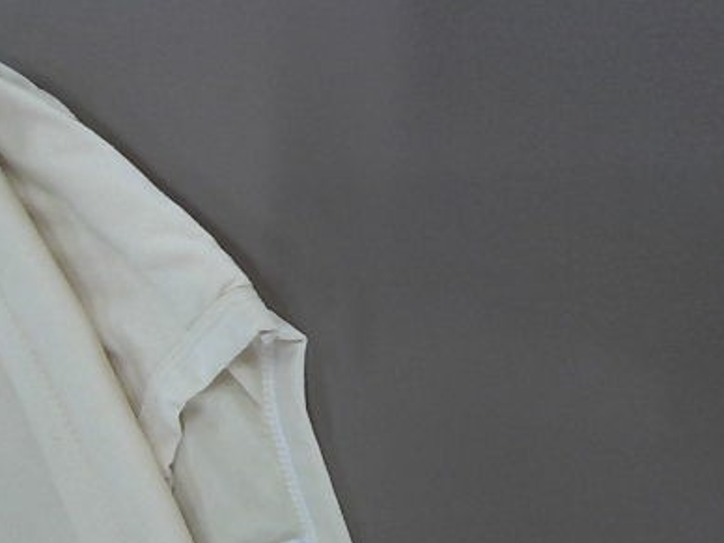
distance camera the spot at pixel x=715, y=185
I need it in centimeters. Answer: Depth: 24.1 centimetres.
distance camera the spot at pixel x=642, y=133
I need it in centimeters. Answer: Depth: 24.8 centimetres.
distance camera the spot at pixel x=284, y=532
I need it in centimeters. Answer: Depth: 28.7 centimetres.
distance camera the spot at pixel x=594, y=512
I need it in centimeters. Answer: Depth: 25.8 centimetres.
